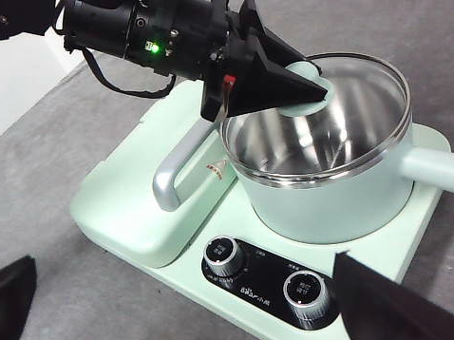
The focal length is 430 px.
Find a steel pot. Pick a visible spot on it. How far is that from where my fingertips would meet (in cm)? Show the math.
Where the fingertips would meet: at (187, 268), depth ~ 12.3 cm
Steel pot: at (314, 180), depth ~ 32.4 cm
Forward = object depth - fingertip depth = 32.4 - 12.3 = 20.1 cm
Right of the fingertips ~ 9.8 cm
Down from the fingertips ~ -1.8 cm
Total distance = sqrt(forward**2 + right**2 + down**2) = sqrt(20.1**2 + 9.8**2 + (-1.8)**2) = 22.4 cm
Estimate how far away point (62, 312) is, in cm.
51.8
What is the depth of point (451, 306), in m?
0.356
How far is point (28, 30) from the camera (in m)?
0.308
